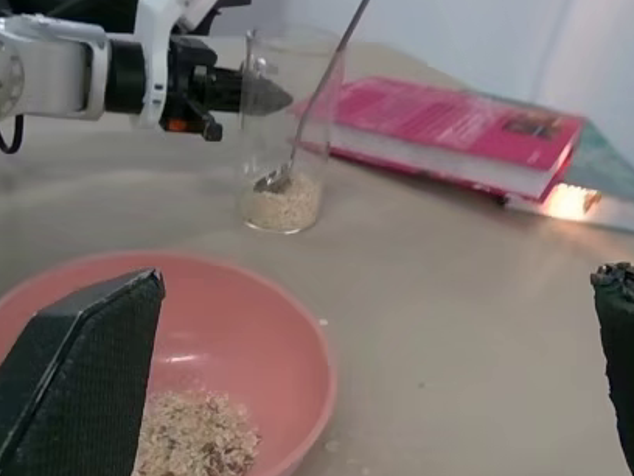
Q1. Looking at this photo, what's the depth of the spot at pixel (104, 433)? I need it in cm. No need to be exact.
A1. Approximately 8 centimeters.

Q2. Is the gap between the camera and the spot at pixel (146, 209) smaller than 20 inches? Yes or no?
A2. Yes.

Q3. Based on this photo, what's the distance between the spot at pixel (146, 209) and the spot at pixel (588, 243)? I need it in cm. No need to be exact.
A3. Approximately 35 centimeters.

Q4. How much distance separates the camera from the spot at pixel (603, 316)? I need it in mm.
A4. Approximately 95 millimeters.

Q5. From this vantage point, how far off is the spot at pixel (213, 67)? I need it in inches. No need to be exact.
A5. Approximately 17 inches.

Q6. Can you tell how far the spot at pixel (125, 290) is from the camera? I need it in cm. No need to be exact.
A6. Approximately 9 centimeters.

